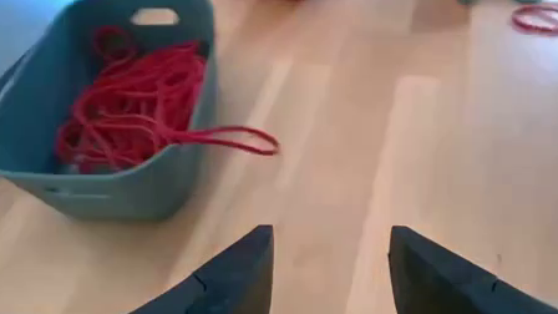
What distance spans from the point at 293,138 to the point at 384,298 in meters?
0.12

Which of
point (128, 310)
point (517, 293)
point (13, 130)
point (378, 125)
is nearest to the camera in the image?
point (517, 293)

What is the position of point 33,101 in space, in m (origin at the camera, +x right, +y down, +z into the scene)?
(-0.146, -0.033, 0.245)

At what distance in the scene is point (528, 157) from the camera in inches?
9.72

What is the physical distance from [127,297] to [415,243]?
0.17 metres

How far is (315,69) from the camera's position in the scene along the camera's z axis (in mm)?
312

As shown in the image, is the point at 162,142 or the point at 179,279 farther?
the point at 162,142

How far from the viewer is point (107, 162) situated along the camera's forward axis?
0.25 meters

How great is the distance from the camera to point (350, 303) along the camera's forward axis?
20.2cm

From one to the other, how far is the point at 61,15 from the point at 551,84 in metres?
0.34

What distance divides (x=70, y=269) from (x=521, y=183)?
0.876ft

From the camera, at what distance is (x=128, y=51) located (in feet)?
1.00

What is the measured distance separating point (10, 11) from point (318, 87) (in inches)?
85.30

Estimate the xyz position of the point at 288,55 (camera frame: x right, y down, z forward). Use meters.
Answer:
(0.008, -0.080, 0.324)

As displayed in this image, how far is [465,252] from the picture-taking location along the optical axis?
213mm

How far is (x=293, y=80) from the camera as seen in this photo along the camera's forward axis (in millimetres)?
306

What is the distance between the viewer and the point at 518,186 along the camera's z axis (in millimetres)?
235

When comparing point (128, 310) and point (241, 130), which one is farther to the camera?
point (241, 130)

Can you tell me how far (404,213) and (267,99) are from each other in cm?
12.8

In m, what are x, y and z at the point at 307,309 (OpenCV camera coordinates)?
(0.014, 0.078, 0.202)

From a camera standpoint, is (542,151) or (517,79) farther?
(517,79)

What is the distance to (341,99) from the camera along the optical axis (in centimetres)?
29.0

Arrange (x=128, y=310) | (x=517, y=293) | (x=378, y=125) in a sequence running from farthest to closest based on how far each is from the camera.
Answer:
(x=378, y=125), (x=128, y=310), (x=517, y=293)
